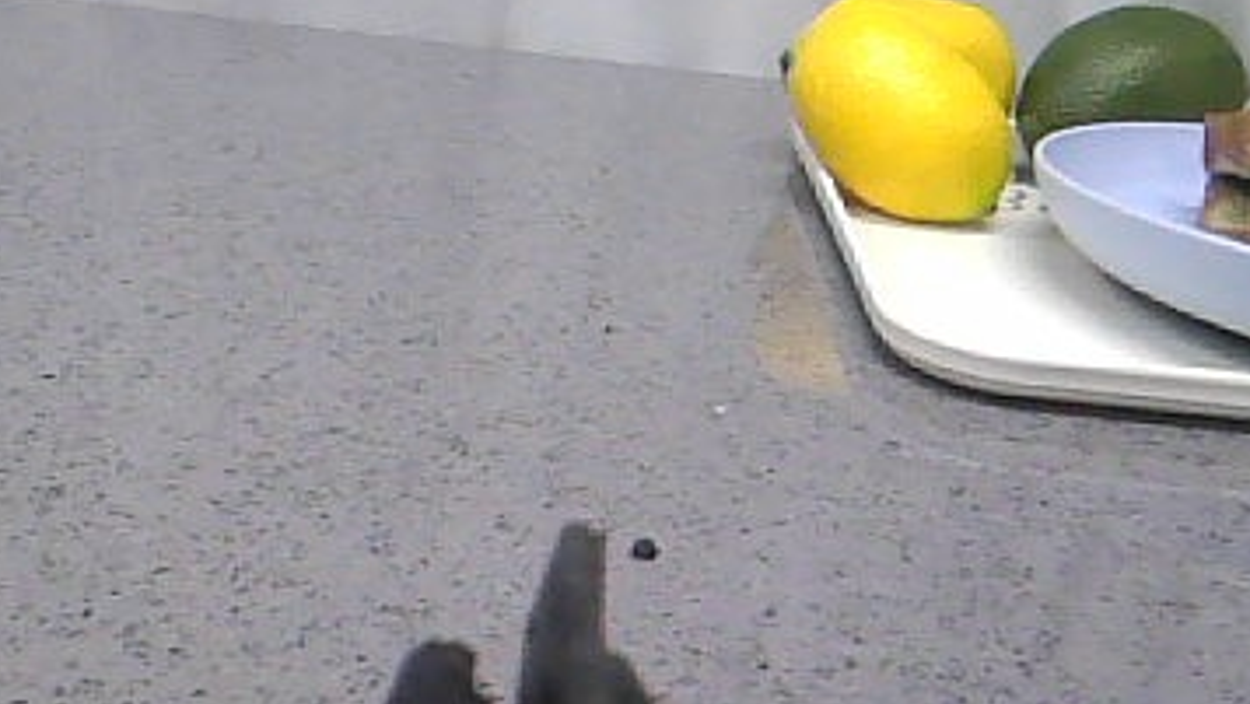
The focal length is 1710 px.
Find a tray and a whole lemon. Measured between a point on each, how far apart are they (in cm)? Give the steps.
Tray: pixel (996, 309), depth: about 49.3 cm
Whole lemon: pixel (901, 117), depth: about 54.7 cm
Gap across the image: about 6.5 cm
Depth gap = 54.7 - 49.3 = 5.4 cm
Total distance = sqrt(gap across the image^2 + depth gap^2) = sqrt(6.5^2 + 5.4^2) = 8.5 cm
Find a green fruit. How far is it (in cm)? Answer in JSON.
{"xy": [1143, 57], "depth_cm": 60.3}
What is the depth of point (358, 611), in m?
0.308
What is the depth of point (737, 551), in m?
0.342
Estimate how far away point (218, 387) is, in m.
0.395
